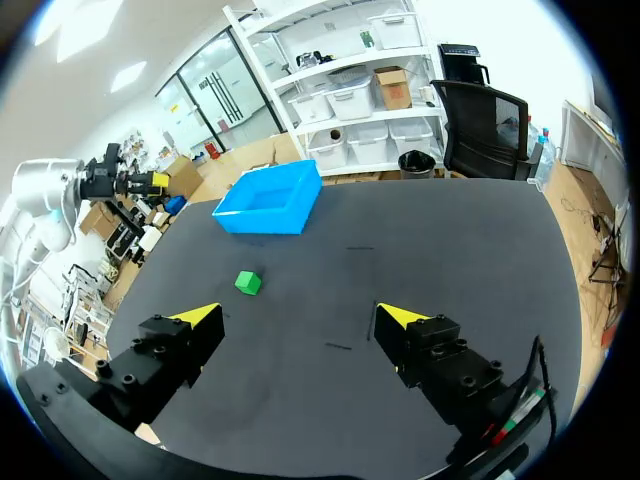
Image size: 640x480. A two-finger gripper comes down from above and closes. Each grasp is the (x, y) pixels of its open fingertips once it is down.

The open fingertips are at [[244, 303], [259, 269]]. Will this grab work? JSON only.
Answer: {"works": true}

